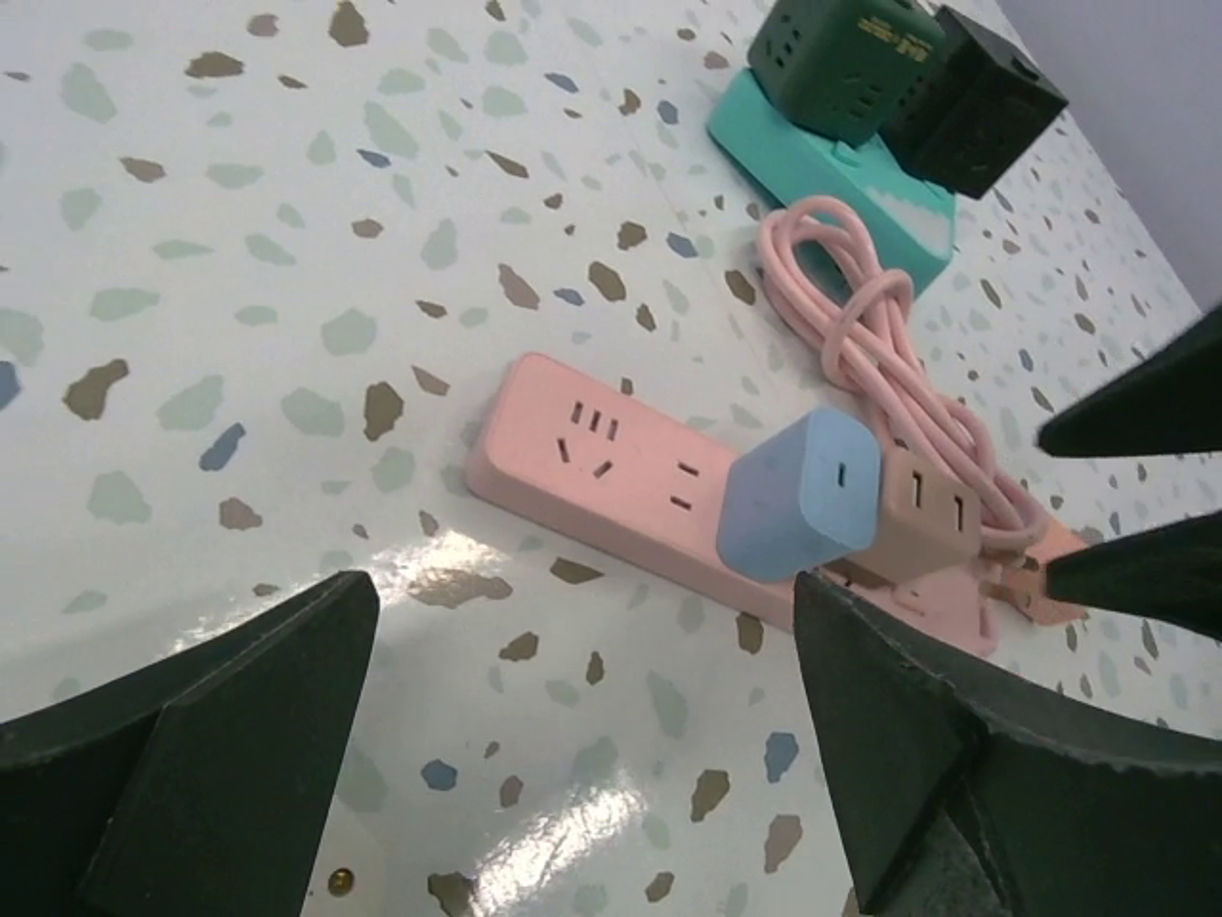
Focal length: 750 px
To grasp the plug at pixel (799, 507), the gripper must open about 53 millimetres.
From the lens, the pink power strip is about 224 millimetres away.
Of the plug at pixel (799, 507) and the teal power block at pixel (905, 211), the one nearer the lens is the plug.
